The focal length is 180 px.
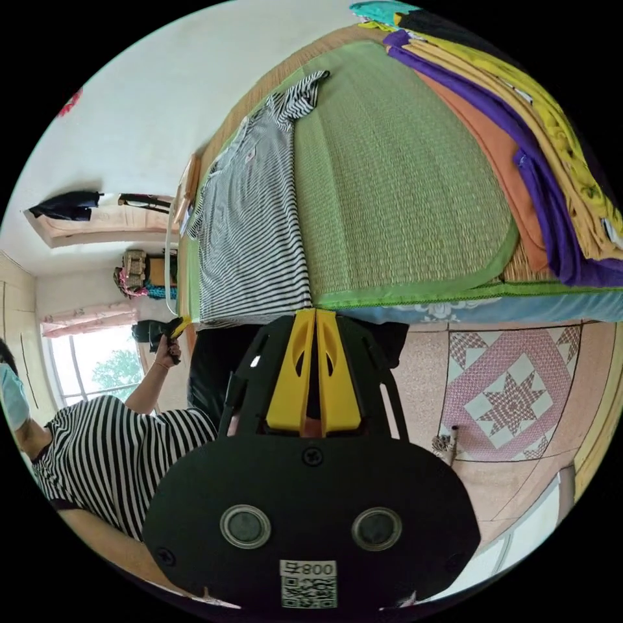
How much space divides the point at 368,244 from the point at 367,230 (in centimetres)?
1.9

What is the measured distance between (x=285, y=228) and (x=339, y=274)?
0.143 metres

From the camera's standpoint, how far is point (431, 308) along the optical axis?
0.179 m

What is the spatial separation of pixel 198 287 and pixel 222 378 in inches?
15.99

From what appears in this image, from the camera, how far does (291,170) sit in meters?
0.275

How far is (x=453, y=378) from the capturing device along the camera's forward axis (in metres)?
0.557

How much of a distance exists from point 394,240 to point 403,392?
0.751 meters

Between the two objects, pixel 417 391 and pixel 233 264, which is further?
pixel 417 391

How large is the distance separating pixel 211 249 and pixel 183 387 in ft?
10.695

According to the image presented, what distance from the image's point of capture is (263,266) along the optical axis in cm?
34.3

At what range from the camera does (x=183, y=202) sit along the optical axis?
2.365 feet

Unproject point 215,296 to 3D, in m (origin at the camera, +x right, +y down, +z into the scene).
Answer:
(-0.307, -0.057, 0.525)

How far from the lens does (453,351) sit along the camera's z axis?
0.557 metres

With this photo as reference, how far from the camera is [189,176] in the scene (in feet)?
2.223

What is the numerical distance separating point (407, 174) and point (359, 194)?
6.9 cm

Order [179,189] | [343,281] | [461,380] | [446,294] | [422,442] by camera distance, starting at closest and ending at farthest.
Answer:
[446,294] < [343,281] < [461,380] < [422,442] < [179,189]

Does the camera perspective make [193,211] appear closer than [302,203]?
No

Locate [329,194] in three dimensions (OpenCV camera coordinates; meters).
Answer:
(0.024, -0.175, 0.231)

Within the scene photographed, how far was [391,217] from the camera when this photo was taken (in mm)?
181

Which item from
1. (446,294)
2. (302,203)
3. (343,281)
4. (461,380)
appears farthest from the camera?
(461,380)

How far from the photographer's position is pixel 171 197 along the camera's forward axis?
990mm

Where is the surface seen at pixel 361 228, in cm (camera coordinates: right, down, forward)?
(6.1, -10.6, 20.6)
